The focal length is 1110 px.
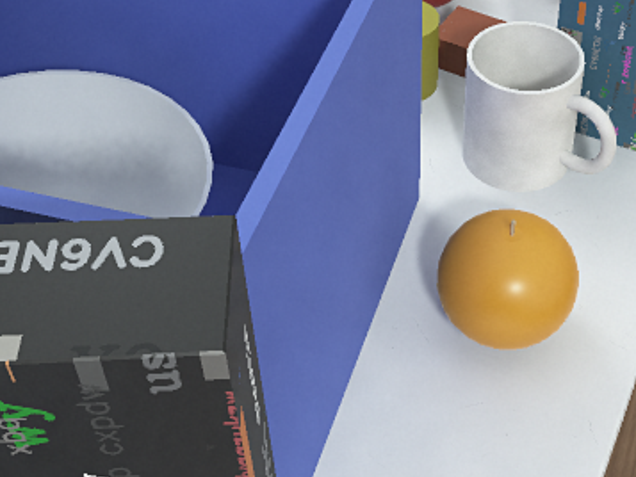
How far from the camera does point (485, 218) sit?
0.624 metres

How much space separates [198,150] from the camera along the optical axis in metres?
0.636

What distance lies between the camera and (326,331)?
564 millimetres

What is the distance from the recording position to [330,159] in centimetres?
50.3

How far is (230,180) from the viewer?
2.473ft

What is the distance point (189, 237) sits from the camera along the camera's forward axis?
13.17 inches

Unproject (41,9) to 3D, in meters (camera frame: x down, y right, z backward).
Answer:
(-0.144, -0.172, -0.714)

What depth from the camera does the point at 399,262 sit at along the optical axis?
0.699 m

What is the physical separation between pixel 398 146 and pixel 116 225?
321mm

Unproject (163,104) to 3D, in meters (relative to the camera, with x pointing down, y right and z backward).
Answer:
(-0.079, -0.090, -0.659)

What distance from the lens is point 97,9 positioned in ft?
2.290
